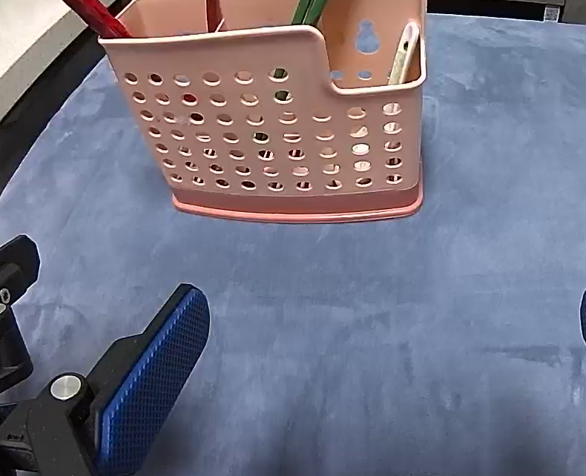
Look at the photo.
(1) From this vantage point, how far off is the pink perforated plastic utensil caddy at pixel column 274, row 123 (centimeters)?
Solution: ~24.9 centimeters
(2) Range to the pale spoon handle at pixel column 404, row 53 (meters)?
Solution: ~0.250 meters
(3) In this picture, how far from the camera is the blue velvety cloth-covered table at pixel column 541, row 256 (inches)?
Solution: ~10.2 inches
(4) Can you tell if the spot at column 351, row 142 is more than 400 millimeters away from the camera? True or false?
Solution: false
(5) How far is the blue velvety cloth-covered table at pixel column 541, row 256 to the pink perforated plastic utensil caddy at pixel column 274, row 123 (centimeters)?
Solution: ~18.3 centimeters
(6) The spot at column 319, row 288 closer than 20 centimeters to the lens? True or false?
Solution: false
